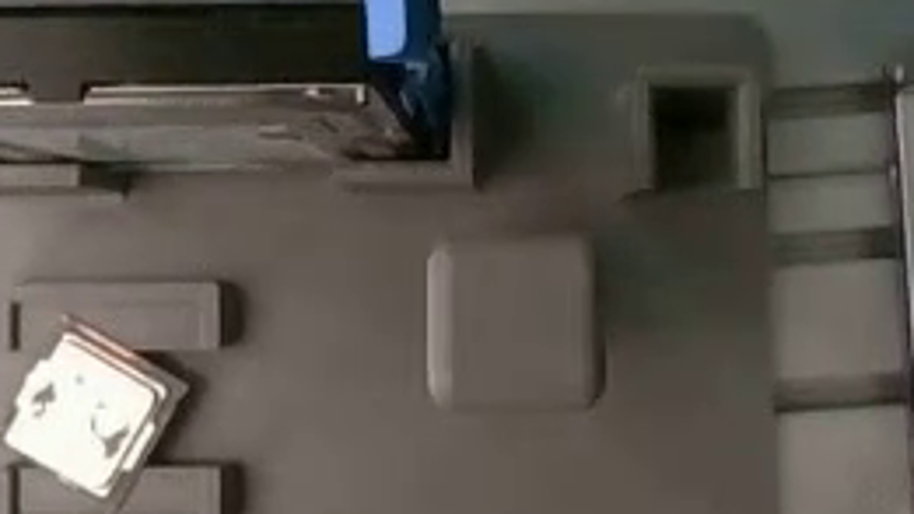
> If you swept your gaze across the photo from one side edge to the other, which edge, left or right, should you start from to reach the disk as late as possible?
Right
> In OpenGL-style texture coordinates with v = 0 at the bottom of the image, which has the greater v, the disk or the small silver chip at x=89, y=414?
The disk
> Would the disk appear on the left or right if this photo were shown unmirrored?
Left
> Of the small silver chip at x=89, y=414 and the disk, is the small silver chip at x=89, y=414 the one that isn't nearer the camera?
Yes
